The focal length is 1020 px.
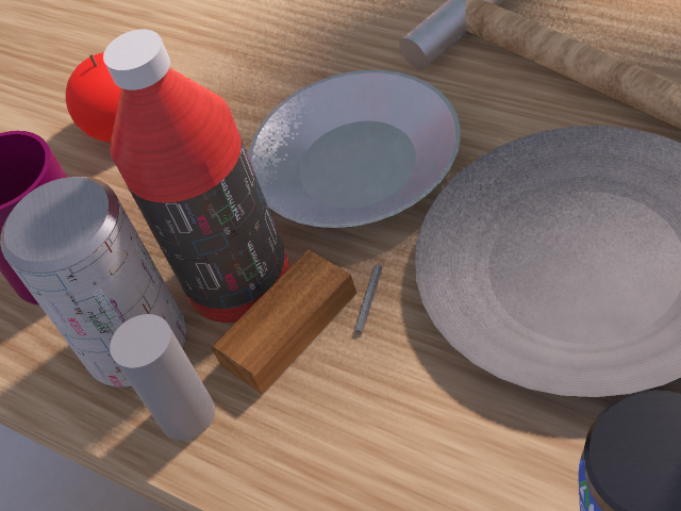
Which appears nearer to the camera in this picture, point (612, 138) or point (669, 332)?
point (669, 332)

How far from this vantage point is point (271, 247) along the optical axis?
0.60 m

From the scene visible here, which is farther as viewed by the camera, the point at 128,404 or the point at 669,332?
the point at 128,404

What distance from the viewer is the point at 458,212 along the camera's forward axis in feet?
2.05

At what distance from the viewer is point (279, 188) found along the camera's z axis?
668 millimetres

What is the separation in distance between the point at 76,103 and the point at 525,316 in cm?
34.8

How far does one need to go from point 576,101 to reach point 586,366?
214 mm

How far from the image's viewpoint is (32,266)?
20.47 inches

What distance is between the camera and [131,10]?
85.1cm

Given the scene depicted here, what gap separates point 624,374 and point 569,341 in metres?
0.04

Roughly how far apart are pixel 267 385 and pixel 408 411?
0.275ft

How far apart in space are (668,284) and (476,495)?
164 mm

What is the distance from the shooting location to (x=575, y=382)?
53.4 cm

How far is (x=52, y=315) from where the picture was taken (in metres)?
0.56

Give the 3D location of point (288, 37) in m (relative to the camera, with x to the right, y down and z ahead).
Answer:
(-0.040, -0.168, 0.786)

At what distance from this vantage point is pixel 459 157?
67.2cm

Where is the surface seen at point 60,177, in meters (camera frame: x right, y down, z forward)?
(-0.171, -0.048, 0.622)

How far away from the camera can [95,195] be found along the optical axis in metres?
0.54

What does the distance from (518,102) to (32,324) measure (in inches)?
13.92

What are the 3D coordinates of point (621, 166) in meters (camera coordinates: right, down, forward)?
(0.172, -0.054, 0.625)
